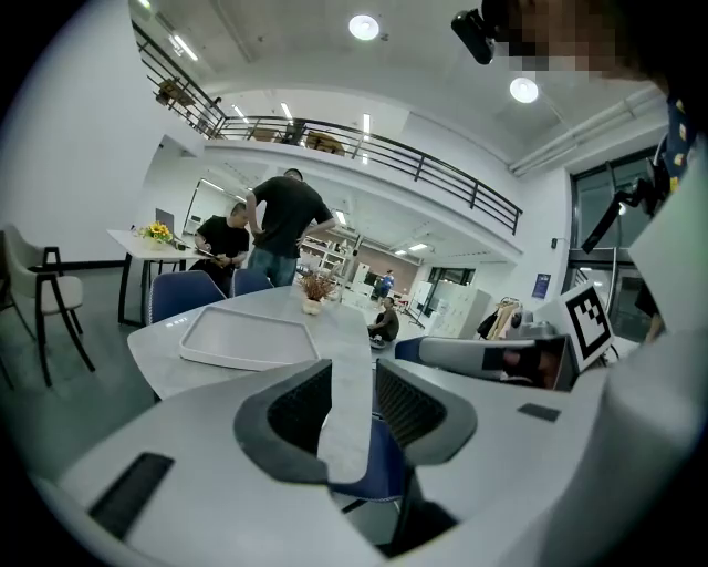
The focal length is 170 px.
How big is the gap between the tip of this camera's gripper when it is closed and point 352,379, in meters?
0.45

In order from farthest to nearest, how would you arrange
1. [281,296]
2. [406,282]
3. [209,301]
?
[406,282] → [281,296] → [209,301]

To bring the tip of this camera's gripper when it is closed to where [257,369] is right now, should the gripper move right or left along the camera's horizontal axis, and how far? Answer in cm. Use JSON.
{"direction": "left", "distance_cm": 25.1}

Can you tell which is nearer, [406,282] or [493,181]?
[493,181]

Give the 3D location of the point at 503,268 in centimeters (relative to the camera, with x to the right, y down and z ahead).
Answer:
(341.0, -26.6, 303.0)

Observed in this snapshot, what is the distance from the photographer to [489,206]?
2.72 metres

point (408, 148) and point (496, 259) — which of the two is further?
point (496, 259)

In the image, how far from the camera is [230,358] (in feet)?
1.06

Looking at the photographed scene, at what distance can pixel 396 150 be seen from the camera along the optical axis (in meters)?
2.73

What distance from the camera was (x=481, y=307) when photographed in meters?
3.20

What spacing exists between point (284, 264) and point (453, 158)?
3905mm

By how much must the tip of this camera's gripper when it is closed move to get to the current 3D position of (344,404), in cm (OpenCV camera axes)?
(-3.0, 26.0, 25.3)

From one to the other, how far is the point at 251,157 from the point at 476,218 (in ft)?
15.00

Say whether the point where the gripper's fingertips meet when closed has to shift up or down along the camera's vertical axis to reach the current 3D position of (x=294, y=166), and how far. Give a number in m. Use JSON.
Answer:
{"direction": "up", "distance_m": 2.164}

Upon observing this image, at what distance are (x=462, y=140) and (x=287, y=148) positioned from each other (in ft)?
12.56

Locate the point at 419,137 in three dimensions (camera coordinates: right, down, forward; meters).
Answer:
(1.410, -3.032, 2.773)

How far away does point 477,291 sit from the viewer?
3.20 m

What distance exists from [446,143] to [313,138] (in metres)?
2.89

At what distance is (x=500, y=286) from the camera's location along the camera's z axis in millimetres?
2996

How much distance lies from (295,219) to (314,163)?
222.3 cm

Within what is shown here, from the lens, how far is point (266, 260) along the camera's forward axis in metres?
1.18

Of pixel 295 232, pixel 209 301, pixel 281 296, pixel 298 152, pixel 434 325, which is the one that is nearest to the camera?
pixel 209 301

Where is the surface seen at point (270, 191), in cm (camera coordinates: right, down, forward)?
(-61.4, -66.2, 107.7)

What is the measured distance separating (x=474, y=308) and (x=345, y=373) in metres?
3.84

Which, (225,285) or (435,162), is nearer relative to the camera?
(225,285)

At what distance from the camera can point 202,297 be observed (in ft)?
1.88

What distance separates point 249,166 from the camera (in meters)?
3.11
